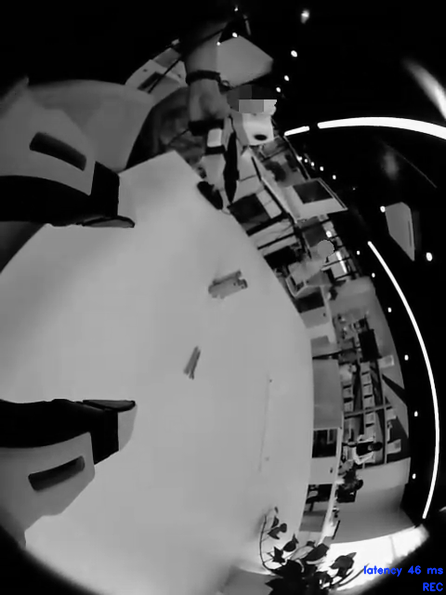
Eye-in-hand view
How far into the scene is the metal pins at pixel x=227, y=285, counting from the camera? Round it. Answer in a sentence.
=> The camera is 0.4 m from the metal pins at pixel x=227, y=285.
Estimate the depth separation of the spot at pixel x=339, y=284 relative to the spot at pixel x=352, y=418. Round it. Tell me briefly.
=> Approximately 1.2 m.
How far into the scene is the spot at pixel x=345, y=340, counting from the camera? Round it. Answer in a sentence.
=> It's about 3.7 m away.
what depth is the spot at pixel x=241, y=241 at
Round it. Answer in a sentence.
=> I'd say 0.6 m.
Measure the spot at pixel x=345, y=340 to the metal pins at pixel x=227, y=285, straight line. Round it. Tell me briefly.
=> About 4.4 m.
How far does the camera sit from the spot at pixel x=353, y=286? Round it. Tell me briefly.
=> About 4.5 m.
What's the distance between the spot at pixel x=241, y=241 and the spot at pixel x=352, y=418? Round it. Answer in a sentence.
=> I get 5.1 m.
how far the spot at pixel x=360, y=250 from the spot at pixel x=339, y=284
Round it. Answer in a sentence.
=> The distance is about 1.1 m.
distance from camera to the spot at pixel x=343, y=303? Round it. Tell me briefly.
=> Maybe 4.6 m.
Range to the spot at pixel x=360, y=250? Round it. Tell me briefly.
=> Maybe 4.2 m.
